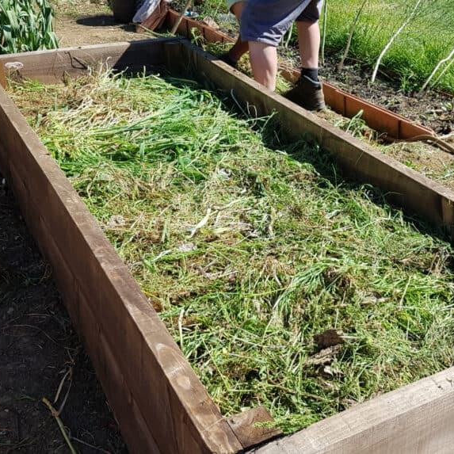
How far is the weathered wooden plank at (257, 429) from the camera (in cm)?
138.5
